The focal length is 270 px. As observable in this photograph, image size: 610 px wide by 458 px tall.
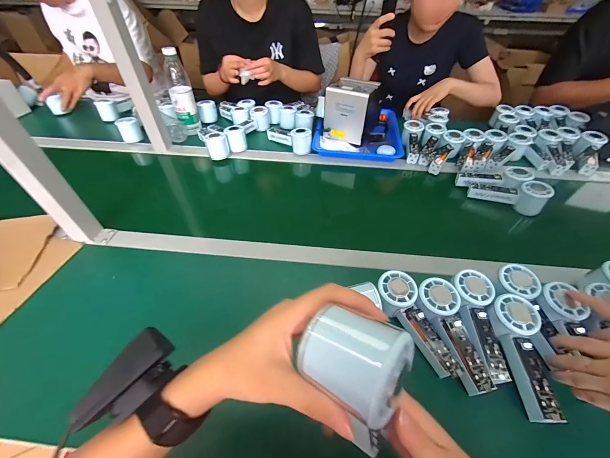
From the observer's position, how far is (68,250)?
511 millimetres

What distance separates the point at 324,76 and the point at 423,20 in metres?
0.553

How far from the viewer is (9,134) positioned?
0.381 metres

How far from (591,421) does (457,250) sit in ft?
1.347

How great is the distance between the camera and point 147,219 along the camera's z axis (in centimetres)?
93.8

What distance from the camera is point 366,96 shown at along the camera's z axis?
0.687m

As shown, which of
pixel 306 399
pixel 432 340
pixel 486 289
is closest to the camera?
pixel 306 399

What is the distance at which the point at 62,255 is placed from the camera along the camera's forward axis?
50.2 cm

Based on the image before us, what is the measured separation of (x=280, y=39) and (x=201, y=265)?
846 mm

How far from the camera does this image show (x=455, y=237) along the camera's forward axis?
715 millimetres

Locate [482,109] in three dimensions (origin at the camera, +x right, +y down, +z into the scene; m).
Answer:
(0.631, -0.425, 0.944)

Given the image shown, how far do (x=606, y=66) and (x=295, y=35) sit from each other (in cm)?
110.4

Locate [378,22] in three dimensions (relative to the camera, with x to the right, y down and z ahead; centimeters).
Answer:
(21.2, -59.7, 77.0)

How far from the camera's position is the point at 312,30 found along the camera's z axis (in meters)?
0.964

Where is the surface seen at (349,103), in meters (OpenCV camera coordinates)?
(0.119, -0.338, 0.713)

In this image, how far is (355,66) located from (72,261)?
0.929 m

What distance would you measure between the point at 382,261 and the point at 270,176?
707 millimetres

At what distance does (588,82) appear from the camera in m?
0.940

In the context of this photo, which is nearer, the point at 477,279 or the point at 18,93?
the point at 477,279

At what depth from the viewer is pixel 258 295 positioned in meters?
0.531

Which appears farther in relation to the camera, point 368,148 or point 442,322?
point 368,148

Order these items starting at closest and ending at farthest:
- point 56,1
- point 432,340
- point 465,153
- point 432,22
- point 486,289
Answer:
point 432,340, point 486,289, point 465,153, point 432,22, point 56,1

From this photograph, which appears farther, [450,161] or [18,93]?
[18,93]
